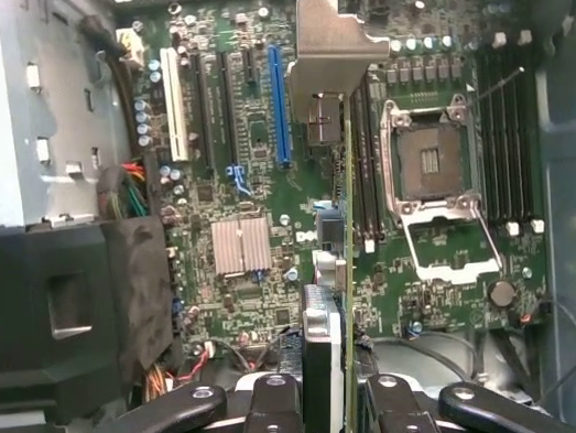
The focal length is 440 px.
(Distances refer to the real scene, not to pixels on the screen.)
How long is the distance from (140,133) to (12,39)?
5.11 inches

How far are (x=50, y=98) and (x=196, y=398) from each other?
213 millimetres

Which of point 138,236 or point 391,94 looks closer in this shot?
point 138,236

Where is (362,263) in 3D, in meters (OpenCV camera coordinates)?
(0.061, 0.039, 0.353)

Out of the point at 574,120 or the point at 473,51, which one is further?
the point at 473,51

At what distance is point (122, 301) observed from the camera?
252 mm

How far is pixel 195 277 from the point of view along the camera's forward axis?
14.00 inches

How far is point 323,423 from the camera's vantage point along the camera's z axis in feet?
0.401

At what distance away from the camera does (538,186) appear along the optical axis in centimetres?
34.4

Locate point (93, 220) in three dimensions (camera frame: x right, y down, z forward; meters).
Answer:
(-0.121, 0.003, 0.272)

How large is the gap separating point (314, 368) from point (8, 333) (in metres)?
0.167

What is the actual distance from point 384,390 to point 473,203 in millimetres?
276

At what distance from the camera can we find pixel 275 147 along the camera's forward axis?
348 mm

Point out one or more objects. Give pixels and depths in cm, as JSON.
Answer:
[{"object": "motherboard", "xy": [243, 183], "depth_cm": 34.7}, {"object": "gpu", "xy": [322, 331], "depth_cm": 12.7}, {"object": "empty processor socket", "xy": [432, 161], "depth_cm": 34.5}]

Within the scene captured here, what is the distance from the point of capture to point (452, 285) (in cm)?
35.2

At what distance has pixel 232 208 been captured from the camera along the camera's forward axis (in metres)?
0.352

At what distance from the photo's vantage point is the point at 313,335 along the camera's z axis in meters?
0.125

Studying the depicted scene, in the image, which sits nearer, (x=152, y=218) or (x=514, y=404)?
(x=514, y=404)
